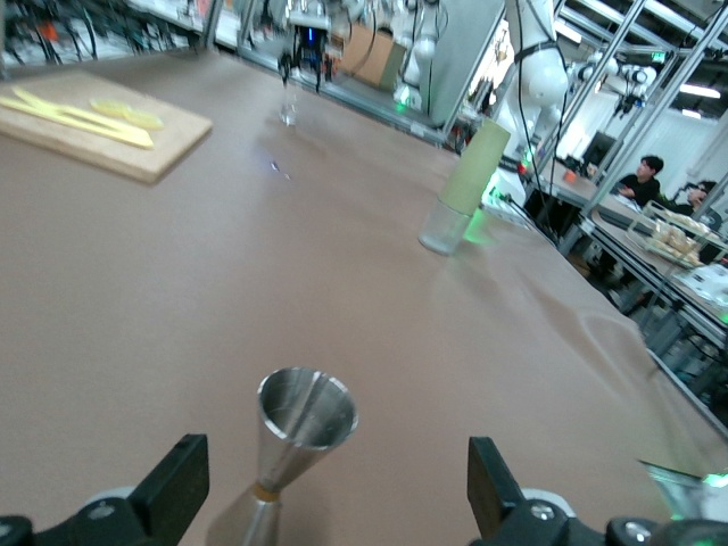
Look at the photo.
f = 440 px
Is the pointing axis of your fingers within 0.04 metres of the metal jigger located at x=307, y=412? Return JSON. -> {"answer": true}
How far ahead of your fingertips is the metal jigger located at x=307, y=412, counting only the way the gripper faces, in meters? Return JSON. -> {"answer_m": 0.052}
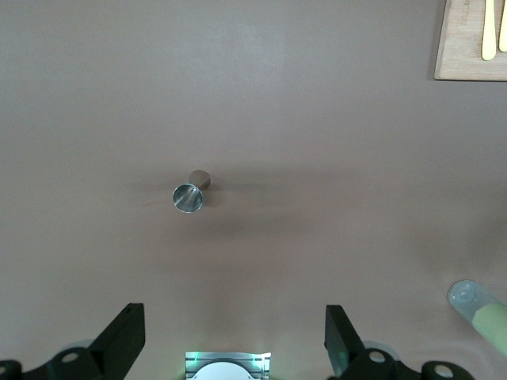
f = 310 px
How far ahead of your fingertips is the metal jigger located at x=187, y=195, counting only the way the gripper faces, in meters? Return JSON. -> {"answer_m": 0.315}
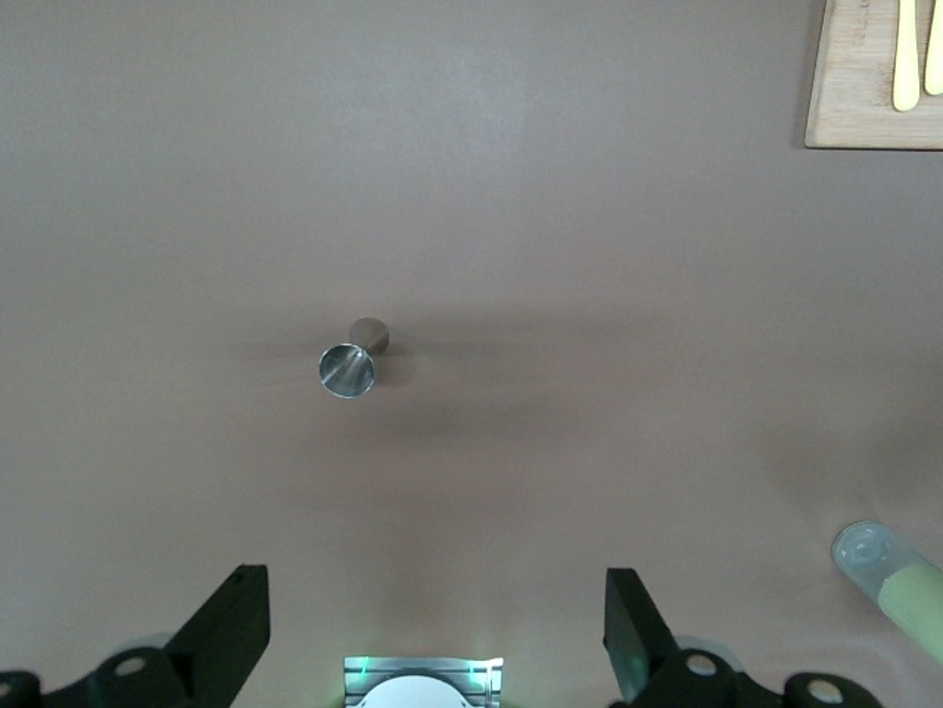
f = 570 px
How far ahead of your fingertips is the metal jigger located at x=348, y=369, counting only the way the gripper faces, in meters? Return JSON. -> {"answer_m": 0.316}
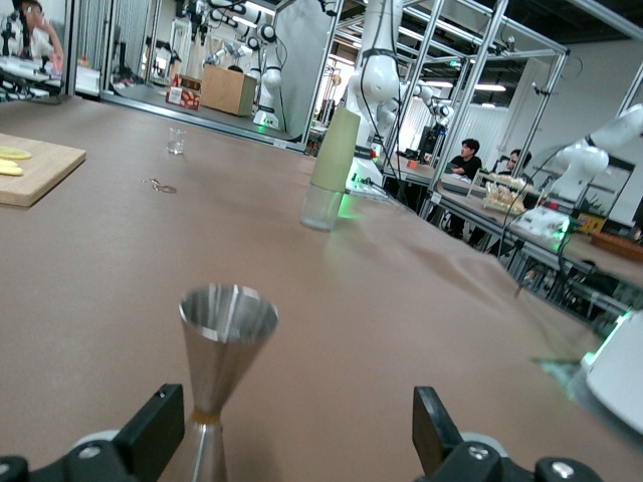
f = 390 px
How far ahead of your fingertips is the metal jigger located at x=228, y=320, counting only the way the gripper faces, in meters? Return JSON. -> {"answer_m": 0.019}
